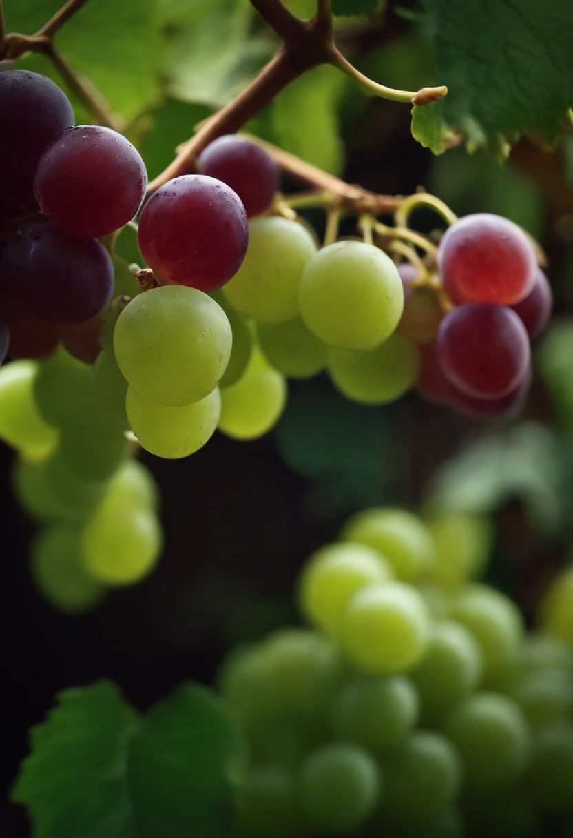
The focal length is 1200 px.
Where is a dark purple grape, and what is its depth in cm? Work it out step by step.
Position in the image: (90, 181)
Endpoints: (51, 220), (129, 142)
Span in pixels = √((129 − 51)² + (220 − 142)²) = 110 px
Actual span ≈ 1.8 cm
Distance = focal length × actual span / span in pixels = 1200 × 1.8 / 110 = 19.6 cm
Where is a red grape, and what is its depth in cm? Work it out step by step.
Position in the image: (194, 232)
Endpoints: (178, 178), (210, 290)
Span in pixels = √((210 − 178)² + (290 − 178)²) = 116 px
Actual span ≈ 1.9 cm
Distance = focal length × actual span / span in pixels = 1200 × 1.9 / 116 = 19.7 cm
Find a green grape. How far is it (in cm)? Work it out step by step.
Position in the image: (173, 344)
Endpoints: (163, 285), (182, 404)
Span in pixels = √((182 − 163)² + (404 − 285)²) = 121 px
Actual span ≈ 2.0 cm
Distance = focal length × actual span / span in pixels = 1200 × 2.0 / 121 = 19.8 cm
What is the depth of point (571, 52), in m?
0.223
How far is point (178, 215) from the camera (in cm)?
19.7
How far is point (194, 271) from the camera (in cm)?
20.1
